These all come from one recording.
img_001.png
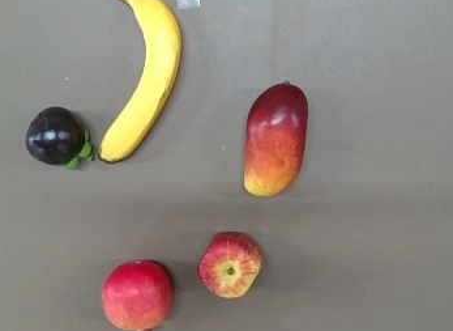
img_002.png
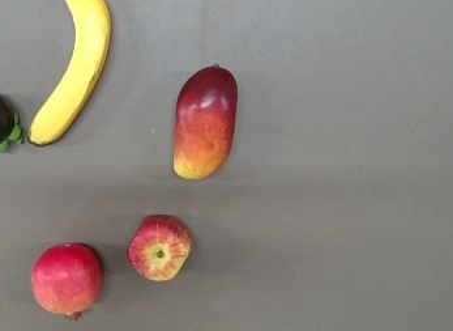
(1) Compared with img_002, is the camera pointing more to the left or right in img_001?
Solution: Left.
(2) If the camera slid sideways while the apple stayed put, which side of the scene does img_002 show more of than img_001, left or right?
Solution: Right.
